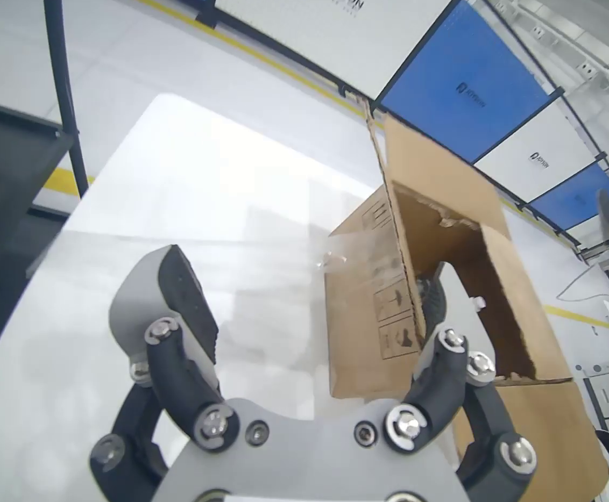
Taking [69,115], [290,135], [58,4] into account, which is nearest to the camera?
[58,4]

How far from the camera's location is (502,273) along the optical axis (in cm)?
35.0

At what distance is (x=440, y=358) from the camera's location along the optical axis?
76 millimetres

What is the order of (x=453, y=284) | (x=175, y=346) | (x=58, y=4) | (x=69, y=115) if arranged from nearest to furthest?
(x=175, y=346) < (x=453, y=284) < (x=58, y=4) < (x=69, y=115)

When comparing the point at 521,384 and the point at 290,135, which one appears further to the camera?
the point at 290,135

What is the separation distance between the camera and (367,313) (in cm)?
27.7

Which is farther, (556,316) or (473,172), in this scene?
(556,316)

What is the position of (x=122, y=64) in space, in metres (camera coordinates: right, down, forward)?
(-0.916, -0.937, 1.243)

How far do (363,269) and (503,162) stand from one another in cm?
344.6

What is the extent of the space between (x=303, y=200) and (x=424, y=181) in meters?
0.202

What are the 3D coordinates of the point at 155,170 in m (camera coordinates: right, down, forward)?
(-0.205, -0.111, 0.352)

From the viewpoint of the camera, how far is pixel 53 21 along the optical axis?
0.356m

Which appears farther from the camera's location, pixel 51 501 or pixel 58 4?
pixel 58 4

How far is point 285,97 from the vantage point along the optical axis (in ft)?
5.949

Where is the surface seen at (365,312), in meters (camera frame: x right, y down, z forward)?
(0.067, 0.068, 0.283)

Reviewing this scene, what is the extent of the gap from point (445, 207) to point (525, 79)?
9.026ft

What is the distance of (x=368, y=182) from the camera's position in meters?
1.812

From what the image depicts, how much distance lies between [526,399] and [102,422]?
1.295 feet

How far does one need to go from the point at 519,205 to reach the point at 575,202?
2.586ft

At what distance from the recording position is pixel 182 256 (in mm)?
109

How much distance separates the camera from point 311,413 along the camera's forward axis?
291 millimetres

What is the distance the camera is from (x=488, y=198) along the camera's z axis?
1.467ft

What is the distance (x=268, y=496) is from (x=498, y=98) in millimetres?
3113
